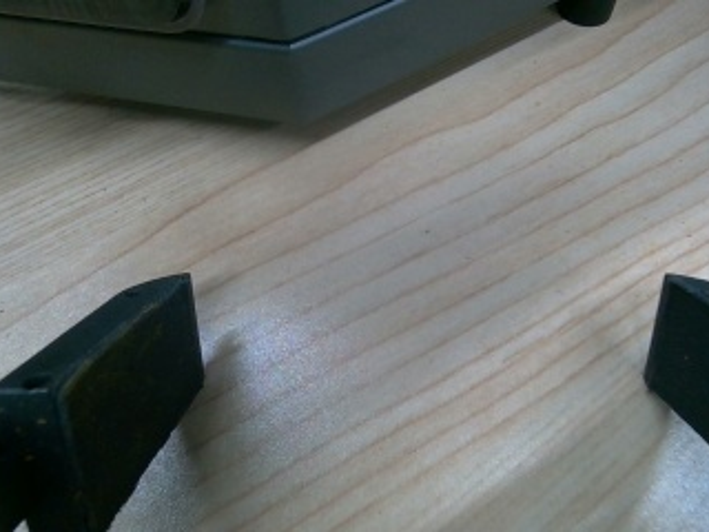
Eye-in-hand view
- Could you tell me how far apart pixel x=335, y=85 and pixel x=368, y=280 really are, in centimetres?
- 3.4 cm
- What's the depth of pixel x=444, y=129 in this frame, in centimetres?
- 9.4 cm
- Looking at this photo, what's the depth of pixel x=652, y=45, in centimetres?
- 10.3 cm
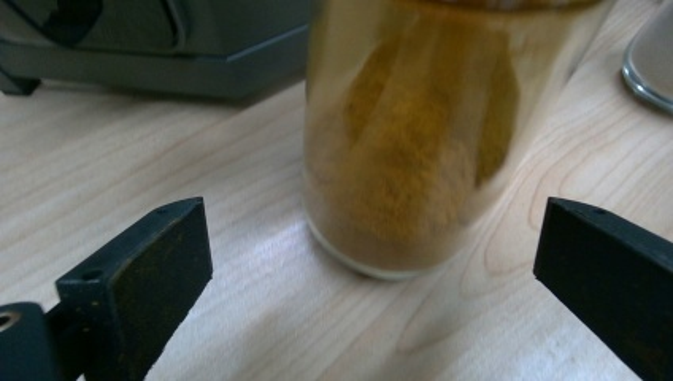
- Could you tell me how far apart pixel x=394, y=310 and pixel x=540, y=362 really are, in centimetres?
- 5.9 cm
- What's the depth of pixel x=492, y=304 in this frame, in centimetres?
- 14.6 cm
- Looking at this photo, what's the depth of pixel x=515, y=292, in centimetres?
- 15.0 cm
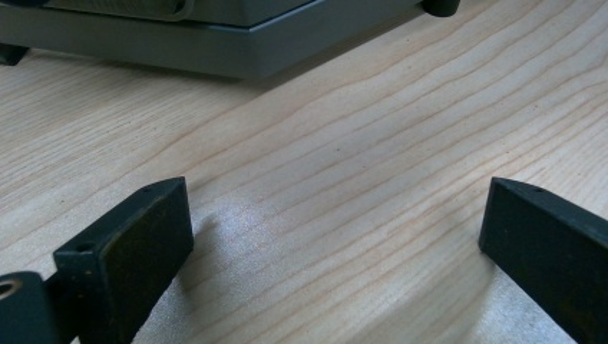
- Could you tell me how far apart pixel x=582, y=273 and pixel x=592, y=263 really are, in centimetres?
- 0.5 cm
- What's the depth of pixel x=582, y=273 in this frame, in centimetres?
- 5.9 cm
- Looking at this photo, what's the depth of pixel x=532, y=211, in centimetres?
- 6.7 cm
